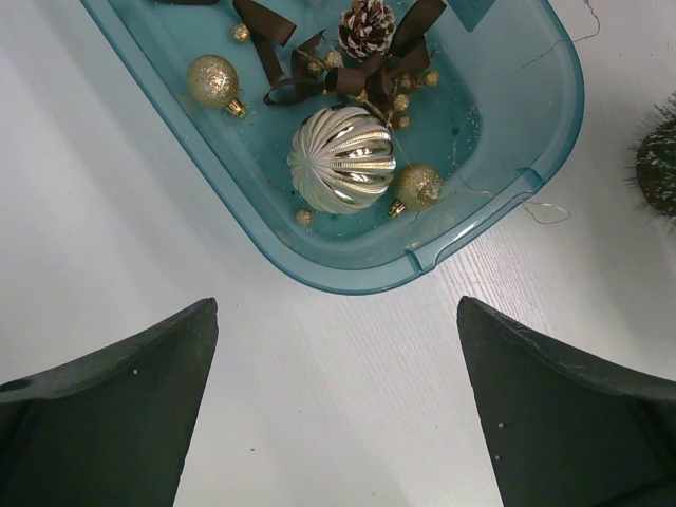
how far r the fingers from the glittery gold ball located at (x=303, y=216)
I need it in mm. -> 186 millimeters.
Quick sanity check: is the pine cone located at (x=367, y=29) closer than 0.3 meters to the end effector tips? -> Yes.
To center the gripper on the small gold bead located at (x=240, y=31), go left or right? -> Left.
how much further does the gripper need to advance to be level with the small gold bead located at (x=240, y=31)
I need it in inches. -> 10.2 inches.
